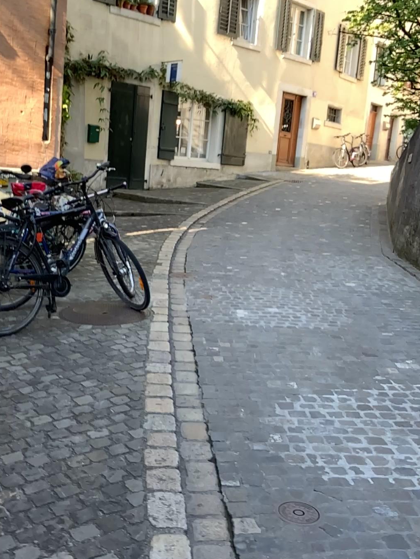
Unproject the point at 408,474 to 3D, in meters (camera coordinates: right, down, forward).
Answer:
(0.88, 0.87, 3.01)

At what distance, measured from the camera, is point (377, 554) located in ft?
7.93

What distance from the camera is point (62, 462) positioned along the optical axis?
9.33 ft

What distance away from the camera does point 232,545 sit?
240 cm

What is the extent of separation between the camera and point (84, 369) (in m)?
3.96

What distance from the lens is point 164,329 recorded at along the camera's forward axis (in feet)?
15.9

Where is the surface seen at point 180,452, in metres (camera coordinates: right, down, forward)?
(-0.14, 0.79, 3.05)

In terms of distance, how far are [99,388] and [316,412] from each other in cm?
119

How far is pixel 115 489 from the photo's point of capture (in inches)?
104

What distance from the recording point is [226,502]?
2.68 metres

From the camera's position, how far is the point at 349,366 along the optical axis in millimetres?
4391

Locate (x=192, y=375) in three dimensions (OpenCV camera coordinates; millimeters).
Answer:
(-107, 581, 4023)

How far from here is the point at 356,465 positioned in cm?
307
